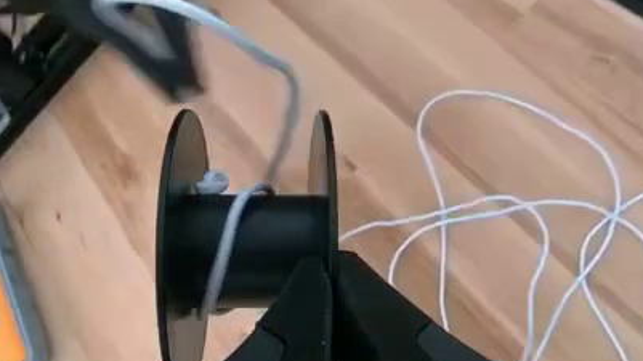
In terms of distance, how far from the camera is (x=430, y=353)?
0.065 meters

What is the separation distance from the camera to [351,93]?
386mm

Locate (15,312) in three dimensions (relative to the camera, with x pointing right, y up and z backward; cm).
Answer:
(-25.9, -11.1, -41.8)

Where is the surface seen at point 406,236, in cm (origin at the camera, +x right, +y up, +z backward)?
(5.4, -3.7, -34.2)

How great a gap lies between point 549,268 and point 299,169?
0.582 feet

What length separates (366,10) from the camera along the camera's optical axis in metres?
0.402

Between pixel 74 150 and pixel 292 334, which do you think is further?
pixel 74 150

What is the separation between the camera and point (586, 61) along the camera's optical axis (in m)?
0.332

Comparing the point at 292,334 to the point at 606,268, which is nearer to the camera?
the point at 292,334

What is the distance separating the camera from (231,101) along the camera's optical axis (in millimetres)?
425

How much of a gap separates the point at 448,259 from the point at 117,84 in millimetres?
341

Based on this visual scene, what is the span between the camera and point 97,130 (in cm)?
47.4

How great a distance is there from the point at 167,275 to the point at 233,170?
299 millimetres

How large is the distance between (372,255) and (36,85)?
1.244ft

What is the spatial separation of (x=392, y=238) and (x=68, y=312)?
11.24 inches

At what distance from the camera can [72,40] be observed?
0.496m

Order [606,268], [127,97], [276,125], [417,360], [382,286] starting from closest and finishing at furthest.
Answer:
[417,360] < [382,286] < [606,268] < [276,125] < [127,97]

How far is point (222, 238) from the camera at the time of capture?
117 millimetres

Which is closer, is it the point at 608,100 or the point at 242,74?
the point at 608,100

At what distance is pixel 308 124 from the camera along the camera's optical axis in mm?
393

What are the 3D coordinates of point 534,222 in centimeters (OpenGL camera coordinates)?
(12.6, -2.5, -31.7)

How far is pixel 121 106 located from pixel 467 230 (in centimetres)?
32.6

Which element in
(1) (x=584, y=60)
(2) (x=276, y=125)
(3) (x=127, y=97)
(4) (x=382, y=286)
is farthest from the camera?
(3) (x=127, y=97)
